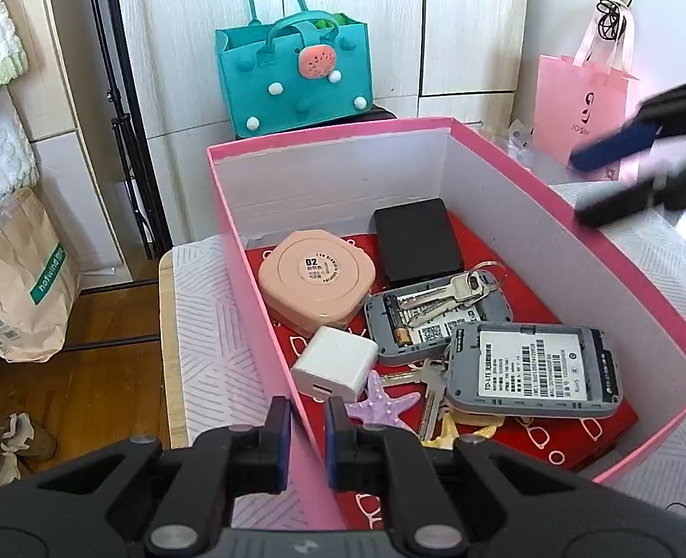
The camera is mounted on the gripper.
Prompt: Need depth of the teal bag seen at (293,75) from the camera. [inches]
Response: ~31.5 in

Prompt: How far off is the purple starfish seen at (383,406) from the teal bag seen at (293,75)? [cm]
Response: ~72.3 cm

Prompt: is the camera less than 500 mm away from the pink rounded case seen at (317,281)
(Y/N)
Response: Y

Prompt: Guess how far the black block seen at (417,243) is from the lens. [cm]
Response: ~35.2 cm

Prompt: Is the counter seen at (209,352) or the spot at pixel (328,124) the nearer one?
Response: the counter seen at (209,352)

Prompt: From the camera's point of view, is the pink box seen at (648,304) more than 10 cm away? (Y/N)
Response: Y

